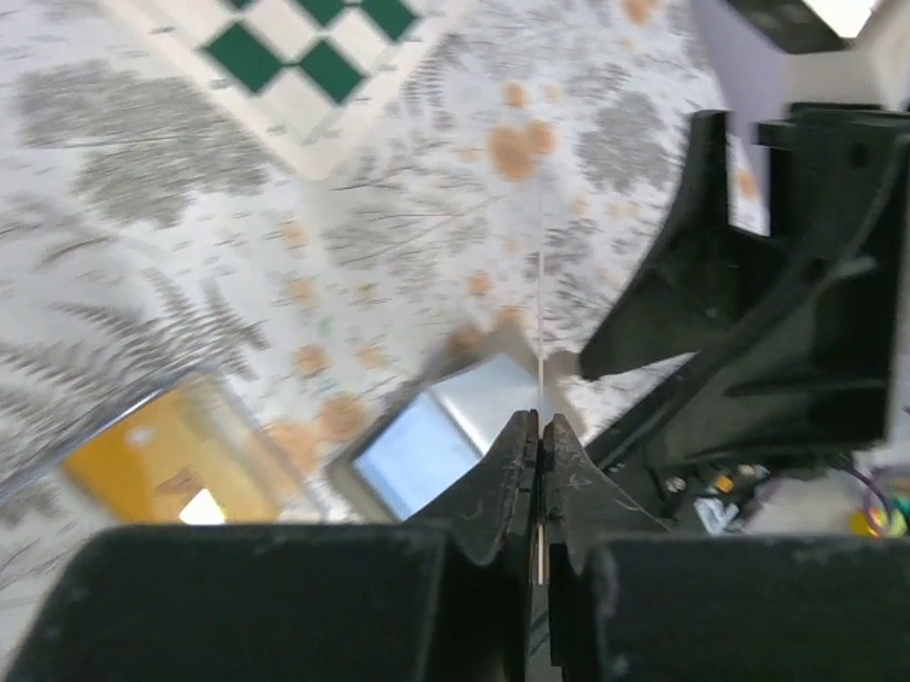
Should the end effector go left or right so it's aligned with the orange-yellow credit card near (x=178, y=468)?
left
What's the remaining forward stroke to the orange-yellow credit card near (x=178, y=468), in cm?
6.8 cm
